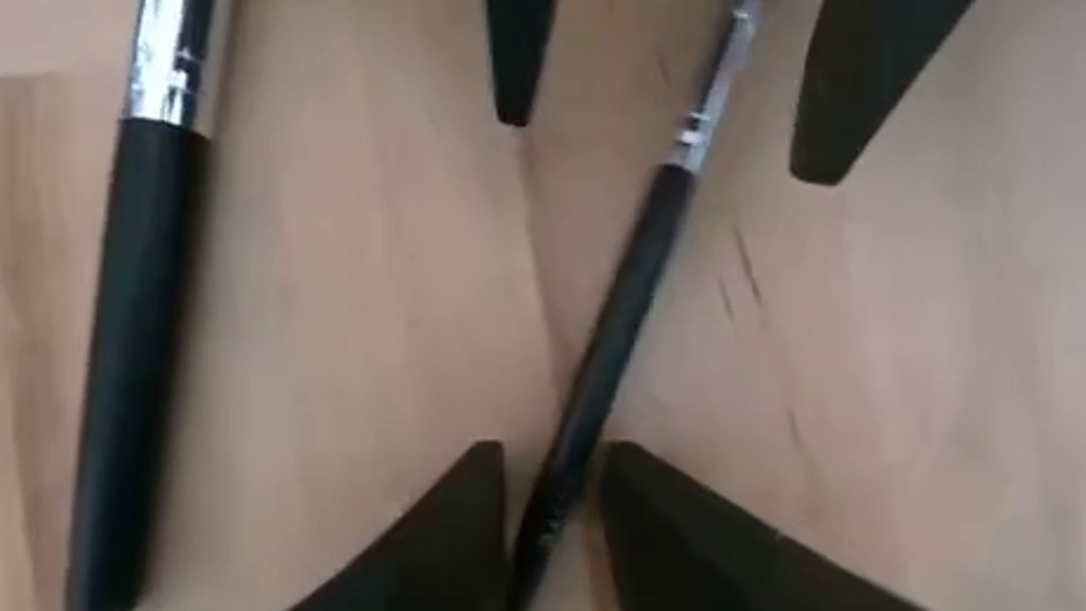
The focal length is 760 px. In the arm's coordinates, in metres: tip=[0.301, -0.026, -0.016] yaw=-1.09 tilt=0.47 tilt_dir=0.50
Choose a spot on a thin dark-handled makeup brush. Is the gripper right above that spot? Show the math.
Thin dark-handled makeup brush: pixel (638, 273)
Going straight down, the gripper lands at: (560, 484)
Error right in the picture ≈ 0.009 m
Error up in the picture ≈ 0.028 m
Picture right, in the arm's axes = (cos(yaw), sin(yaw)) = (cos(-1.09), sin(-1.09)) = (0.462, -0.887)
Picture up, in the arm's axes = (-sin(yaw), cos(yaw)) = (0.887, 0.462)
Move = error right × picture right + error up × picture up = 0.009 × (0.462, -0.887) + 0.028 × (0.887, 0.462) = (0.029, 0.005) m
Goal = tip + move = (0.301, -0.026) + (0.029, 0.005) = (0.330, -0.021) m
Length of the move = √(0.029² + 0.005²) = 0.029 m
Lined up (within 0.02 m)? 0.029 ≥ 0.02, so no
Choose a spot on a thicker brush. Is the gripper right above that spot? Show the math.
Thicker brush: pixel (146, 323)
Going straight down, the gripper lands at: (560, 484)
Error right in the picture ≈ -0.052 m
Error up in the picture ≈ 0.021 m
Picture right, in the arm's axes = (cos(yaw), sin(yaw)) = (cos(-1.09), sin(-1.09)) = (0.462, -0.887)
Picture up, in the arm's axes = (-sin(yaw), cos(yaw)) = (0.887, 0.462)
Move = error right × picture right + error up × picture up = -0.052 × (0.462, -0.887) + 0.021 × (0.887, 0.462) = (-0.005, 0.056) m
Goal = tip + move = (0.301, -0.026) + (-0.005, 0.056) = (0.296, 0.030) m
Length of the move = √((-0.005)² + 0.056²) = 0.056 m
Lined up (within 0.02 m)? 0.056 ≥ 0.02, so no
